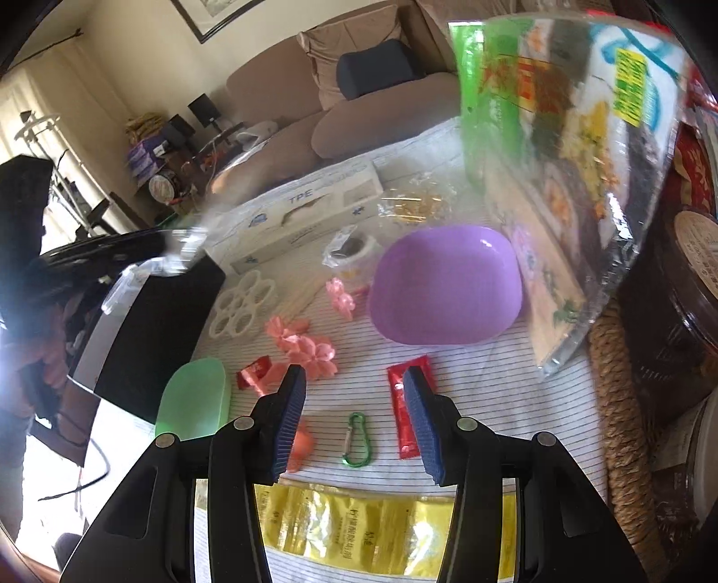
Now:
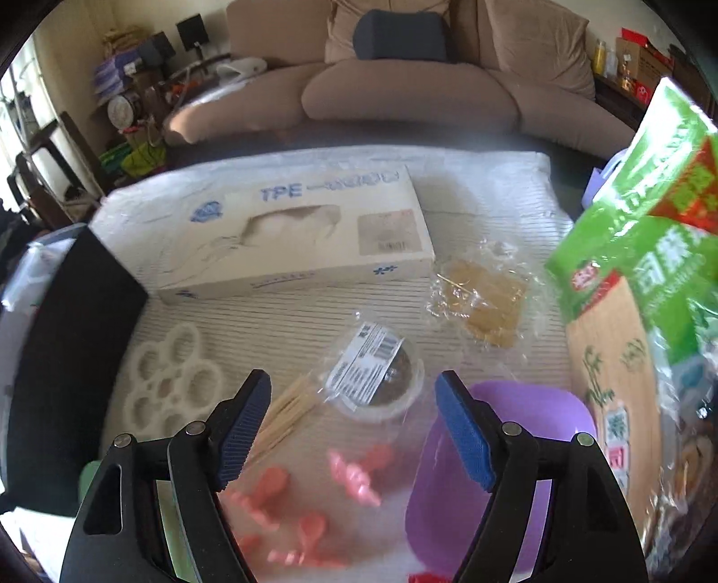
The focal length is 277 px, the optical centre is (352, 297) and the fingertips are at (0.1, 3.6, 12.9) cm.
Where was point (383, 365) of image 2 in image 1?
[348, 234]
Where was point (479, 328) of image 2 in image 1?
[414, 219]
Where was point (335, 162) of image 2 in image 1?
[330, 172]
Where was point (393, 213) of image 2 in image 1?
[362, 184]
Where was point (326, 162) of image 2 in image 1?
[325, 174]
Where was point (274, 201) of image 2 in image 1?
[297, 202]
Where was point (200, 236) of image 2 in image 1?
[255, 232]
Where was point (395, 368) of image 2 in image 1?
[354, 233]
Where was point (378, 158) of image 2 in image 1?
[355, 162]
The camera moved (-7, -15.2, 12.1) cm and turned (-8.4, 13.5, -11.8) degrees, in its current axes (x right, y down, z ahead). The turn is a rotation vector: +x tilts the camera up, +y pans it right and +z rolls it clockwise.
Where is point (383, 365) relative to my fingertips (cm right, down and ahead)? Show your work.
Same point in image 1: (348, 234)
Lens distortion: small
Without the rotation = (348, 234) rotated by (8.4, -13.5, 11.8) degrees = (298, 181)
Parallax in y = 181 − 365 = -184 px
Pixels from centre = 181 − 297 = -116 px
Depth = (focal length × move down − pixels from centre × move ahead) ÷ parallax = (277 × (-15.2) − (-116) × 12.1) ÷ (-184) = (-4210.4 − (-1403.6)) ÷ (-184) = -2806.8 ÷ (-184) = 15.3 cm
Right of the camera = (x − centre x) × depth ÷ focal length = (383 − 352) × 15.3 ÷ 277 = 1.7 cm
Down from the camera = (y − centre y) × depth ÷ focal length = (365 − 297) × 15.3 ÷ 277 = 3.8 cm
Offset = (right, down, depth) − fingertips = (1.7, 3.8, 15.3) − (0.1, 3.6, 12.9) = (1.6, 0.2, 2.4) cm
Between the fingers? no
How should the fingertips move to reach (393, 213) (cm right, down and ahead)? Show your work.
Same point in image 1: (362, 184)
Lens distortion: too large to triangulate
Estimated depth ≈ 23.8 cm
Right of the camera ≈ 3.6 cm
Down from the camera ≈ -7.5 cm
Offset = (right, down, depth) − fingertips = (3.6, -7.5, 23.8) − (0.1, 3.6, 12.9) = (3.5, -11.1, 10.9) cm
Between the fingers? no
